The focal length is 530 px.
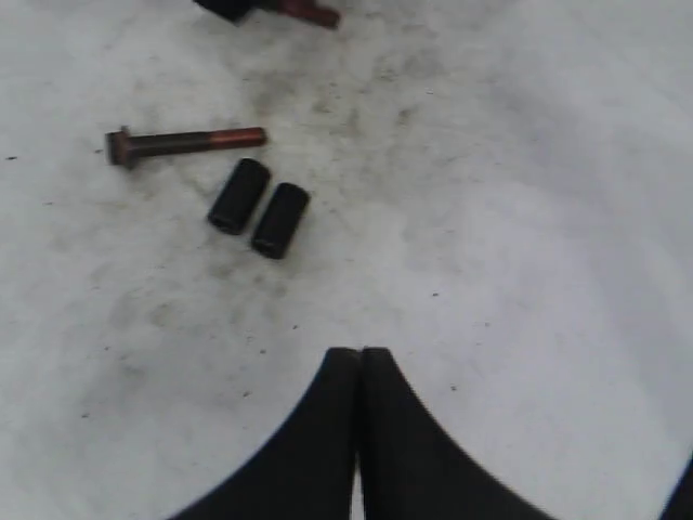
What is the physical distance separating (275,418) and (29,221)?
137 millimetres

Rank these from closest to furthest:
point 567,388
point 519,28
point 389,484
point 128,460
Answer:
point 389,484
point 128,460
point 567,388
point 519,28

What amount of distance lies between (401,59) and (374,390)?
0.854 feet

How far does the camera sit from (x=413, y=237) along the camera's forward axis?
0.282 m

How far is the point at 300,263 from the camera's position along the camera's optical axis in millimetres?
261

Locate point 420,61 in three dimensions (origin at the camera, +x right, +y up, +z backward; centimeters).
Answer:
(4.4, 10.5, -32.0)

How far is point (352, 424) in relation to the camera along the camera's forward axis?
0.090m

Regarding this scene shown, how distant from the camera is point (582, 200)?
31.9cm

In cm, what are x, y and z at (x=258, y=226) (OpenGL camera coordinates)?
(-4.2, 0.5, -25.2)

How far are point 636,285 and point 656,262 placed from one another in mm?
23

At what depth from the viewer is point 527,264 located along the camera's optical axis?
29.5 cm

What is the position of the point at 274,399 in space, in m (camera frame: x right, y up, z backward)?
(-0.032, -0.072, -0.238)

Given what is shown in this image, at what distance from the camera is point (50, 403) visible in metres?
0.215

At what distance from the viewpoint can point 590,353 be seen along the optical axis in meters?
0.288

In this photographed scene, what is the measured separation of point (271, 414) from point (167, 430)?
0.043 metres

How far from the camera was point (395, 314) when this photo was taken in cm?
26.6

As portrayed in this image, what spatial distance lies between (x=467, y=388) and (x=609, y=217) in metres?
0.142

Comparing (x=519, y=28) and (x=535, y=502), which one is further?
(x=519, y=28)

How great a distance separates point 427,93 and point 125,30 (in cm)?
16.6

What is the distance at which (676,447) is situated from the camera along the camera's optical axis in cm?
28.3

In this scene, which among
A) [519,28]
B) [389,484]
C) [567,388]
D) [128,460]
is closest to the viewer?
[389,484]

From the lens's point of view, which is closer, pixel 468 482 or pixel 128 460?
pixel 468 482

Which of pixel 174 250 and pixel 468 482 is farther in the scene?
pixel 174 250
